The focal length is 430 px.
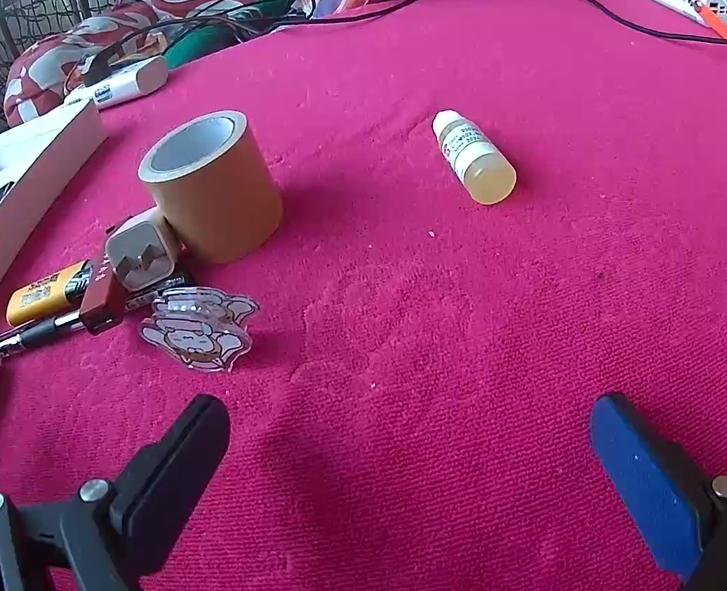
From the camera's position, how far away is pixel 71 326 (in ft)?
0.573

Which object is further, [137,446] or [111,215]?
[111,215]

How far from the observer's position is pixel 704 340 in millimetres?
108

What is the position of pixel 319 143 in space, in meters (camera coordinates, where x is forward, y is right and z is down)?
(0.222, -0.025, -0.081)

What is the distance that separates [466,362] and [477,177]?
2.87 inches

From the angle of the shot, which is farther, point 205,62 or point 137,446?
point 205,62

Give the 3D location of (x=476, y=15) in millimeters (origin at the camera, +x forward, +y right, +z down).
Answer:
(310, 94, -245)

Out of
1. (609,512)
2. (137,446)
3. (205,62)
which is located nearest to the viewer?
(609,512)

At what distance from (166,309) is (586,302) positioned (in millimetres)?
142

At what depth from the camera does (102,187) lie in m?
0.261

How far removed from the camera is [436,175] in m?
0.184

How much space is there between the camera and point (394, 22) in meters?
0.331

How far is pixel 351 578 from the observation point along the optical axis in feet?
0.322

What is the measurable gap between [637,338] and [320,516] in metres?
0.110

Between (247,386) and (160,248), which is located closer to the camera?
(247,386)

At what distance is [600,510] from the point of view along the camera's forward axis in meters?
0.092

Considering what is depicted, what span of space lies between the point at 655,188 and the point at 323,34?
32.1 centimetres

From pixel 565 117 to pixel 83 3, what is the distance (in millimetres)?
962

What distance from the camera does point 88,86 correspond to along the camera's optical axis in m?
0.359

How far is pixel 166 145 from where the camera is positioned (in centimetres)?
16.9

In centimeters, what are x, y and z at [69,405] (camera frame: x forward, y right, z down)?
(15.4, -13.0, 5.0)

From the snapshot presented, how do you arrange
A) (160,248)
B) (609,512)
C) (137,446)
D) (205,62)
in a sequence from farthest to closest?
1. (205,62)
2. (160,248)
3. (137,446)
4. (609,512)
